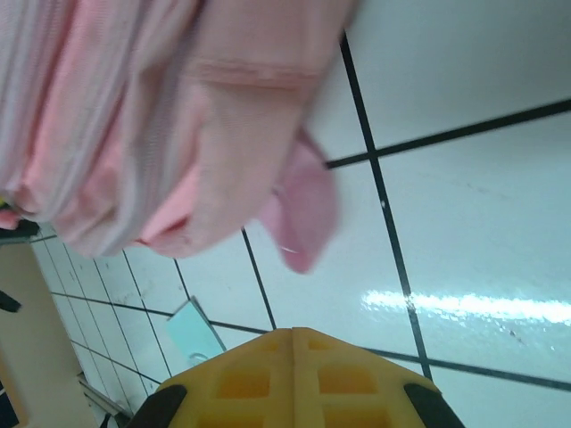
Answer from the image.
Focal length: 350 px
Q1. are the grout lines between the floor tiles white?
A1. No, the grout lines are dark, nearly black.

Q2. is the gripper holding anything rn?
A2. Nothing can be seen held in the yellow gripper, though its tips are only partly in view.

Q3. In terms of distance from the camera, does the spot at column 457, row 106 exceed the spot at column 36, row 353?
A3. No.

Q4. Need the closer of the spot at column 505, row 339 and the spot at column 95, row 409 to the camera.
A4. The spot at column 505, row 339.

Q5. What's the distance to the teal card at column 198, row 328 from the camera position?
A5. About 30.2cm.

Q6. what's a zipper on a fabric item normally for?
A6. opening and closing it

